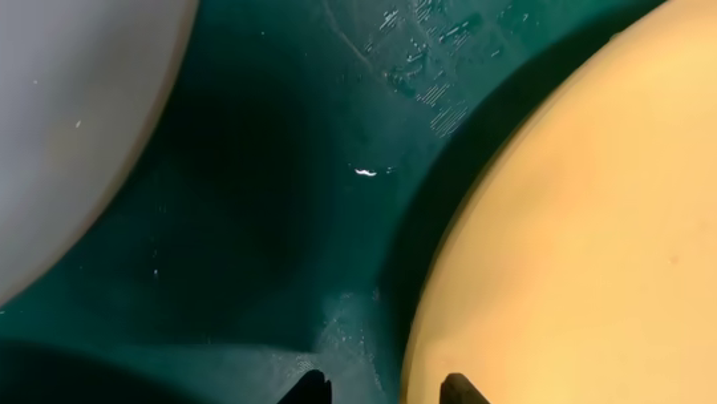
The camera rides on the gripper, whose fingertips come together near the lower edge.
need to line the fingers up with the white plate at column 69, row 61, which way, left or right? left
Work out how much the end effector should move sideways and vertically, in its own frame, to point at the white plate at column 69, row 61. 5.5 cm to the left; 6.7 cm up
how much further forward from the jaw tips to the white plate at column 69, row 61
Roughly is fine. 1 centimetre
